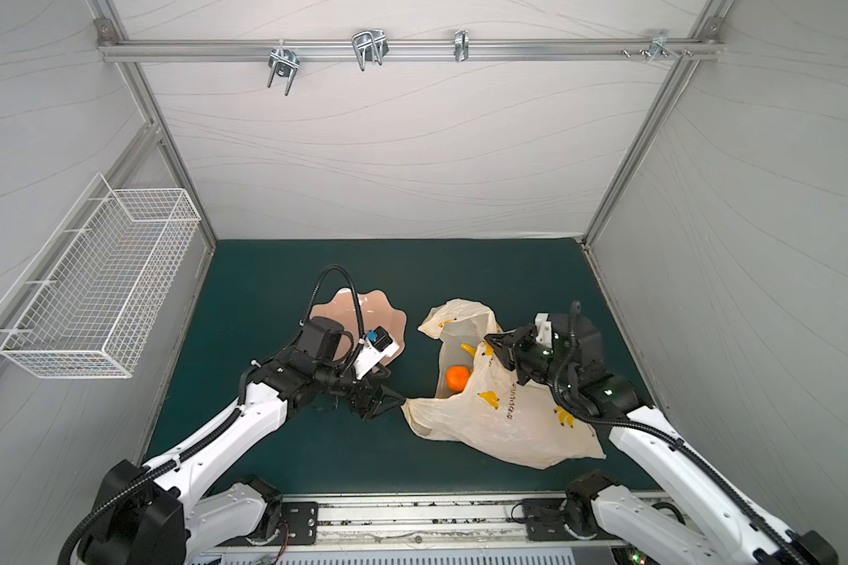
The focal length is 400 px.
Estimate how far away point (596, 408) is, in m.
0.558
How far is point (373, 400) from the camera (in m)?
0.684
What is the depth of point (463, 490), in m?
0.791
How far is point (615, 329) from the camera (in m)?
1.046
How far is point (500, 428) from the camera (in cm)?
72.3
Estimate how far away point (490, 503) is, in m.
0.790
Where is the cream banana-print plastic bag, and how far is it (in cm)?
(482, 402), 73.3 cm
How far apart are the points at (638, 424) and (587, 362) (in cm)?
10.4
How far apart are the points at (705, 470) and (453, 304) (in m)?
0.487
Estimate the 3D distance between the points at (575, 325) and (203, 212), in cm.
104.0
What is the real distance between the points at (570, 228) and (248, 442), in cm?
113.0
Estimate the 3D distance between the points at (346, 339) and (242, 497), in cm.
28.7
